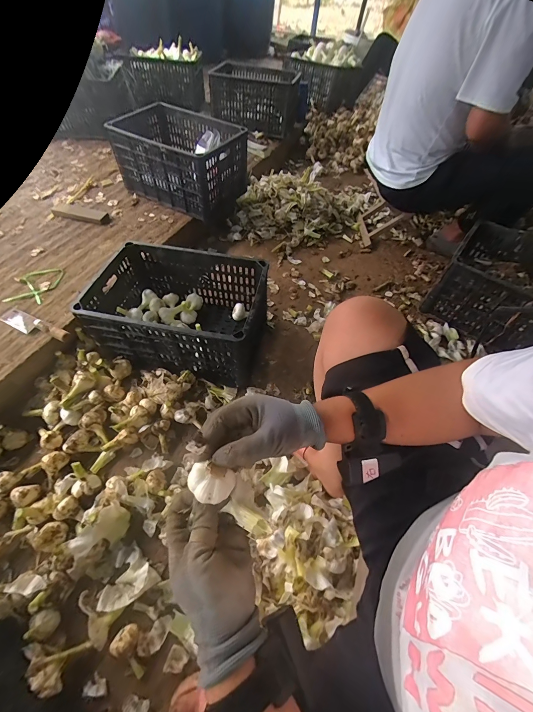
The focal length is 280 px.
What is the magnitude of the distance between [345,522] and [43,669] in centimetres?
58.4

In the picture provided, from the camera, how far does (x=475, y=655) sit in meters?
0.156

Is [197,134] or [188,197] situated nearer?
[188,197]

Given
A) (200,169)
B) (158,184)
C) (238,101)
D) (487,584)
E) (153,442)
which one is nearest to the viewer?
(487,584)

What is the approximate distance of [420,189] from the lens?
3.375ft

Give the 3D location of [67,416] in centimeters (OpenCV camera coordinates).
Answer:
(-51.7, 15.7, 73.9)

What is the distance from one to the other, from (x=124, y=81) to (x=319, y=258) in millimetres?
1471

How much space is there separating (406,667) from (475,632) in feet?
0.323

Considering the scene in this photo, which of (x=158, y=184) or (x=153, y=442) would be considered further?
(x=158, y=184)

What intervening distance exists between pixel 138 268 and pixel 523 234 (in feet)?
4.166

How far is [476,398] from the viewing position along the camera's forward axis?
0.982ft

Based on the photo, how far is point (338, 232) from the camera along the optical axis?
4.346 feet

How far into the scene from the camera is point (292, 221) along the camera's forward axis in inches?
50.34

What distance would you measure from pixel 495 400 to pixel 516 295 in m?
0.787

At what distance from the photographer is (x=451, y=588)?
185mm

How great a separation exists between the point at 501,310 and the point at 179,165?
1.175 metres

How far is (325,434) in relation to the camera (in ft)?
1.032

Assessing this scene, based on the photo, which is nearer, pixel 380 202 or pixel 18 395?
pixel 18 395

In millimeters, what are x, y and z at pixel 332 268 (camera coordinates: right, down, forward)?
(273, -363, 1185)

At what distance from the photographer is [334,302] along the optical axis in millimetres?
1043

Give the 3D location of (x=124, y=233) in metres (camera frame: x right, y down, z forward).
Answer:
(-0.535, -0.461, 1.076)

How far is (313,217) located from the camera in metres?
1.295

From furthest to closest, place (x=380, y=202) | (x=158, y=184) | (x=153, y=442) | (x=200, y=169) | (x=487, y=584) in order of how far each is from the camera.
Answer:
(x=380, y=202)
(x=158, y=184)
(x=200, y=169)
(x=153, y=442)
(x=487, y=584)
